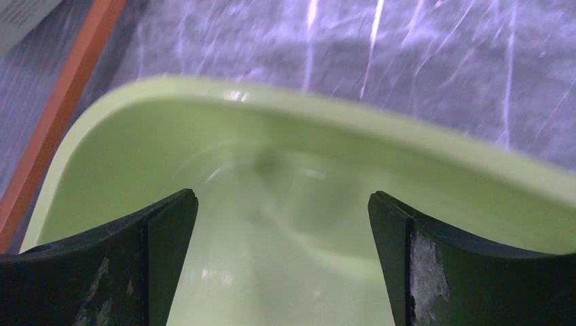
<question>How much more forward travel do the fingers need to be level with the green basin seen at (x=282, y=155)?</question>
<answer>0.036 meters</answer>
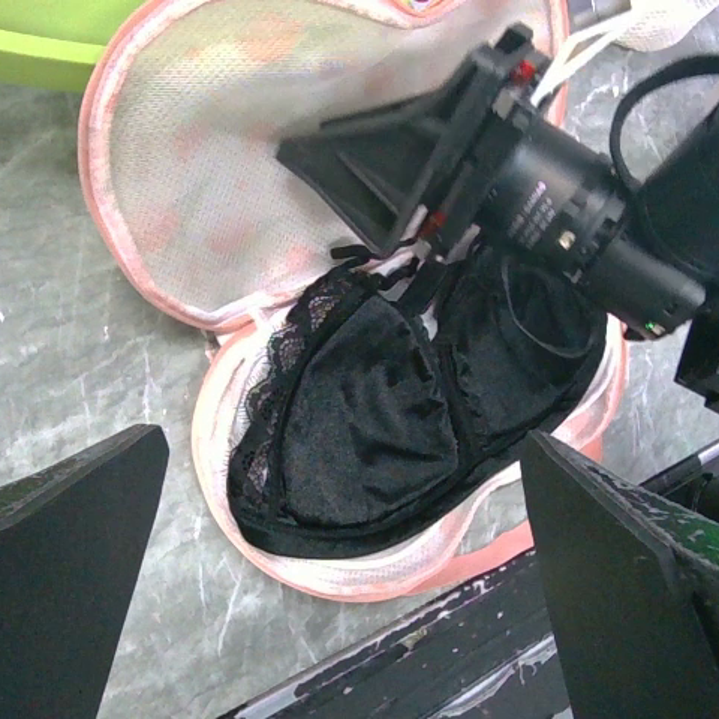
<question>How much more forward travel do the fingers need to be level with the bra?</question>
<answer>0.130 meters</answer>
